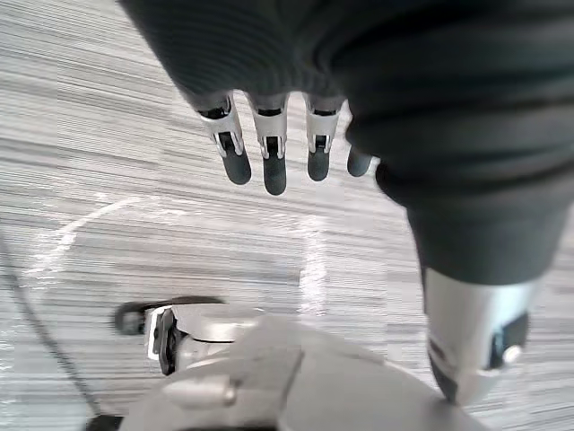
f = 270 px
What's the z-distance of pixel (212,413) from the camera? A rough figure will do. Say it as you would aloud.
eleven centimetres
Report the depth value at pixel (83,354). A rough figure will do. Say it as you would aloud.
forty-four centimetres
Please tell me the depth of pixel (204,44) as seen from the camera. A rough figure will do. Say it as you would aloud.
seven centimetres
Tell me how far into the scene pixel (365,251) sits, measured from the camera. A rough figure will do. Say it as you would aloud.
sixty centimetres
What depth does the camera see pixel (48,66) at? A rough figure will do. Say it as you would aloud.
forty-nine centimetres
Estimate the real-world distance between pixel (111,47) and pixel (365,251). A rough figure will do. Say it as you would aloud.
sixty-seven centimetres
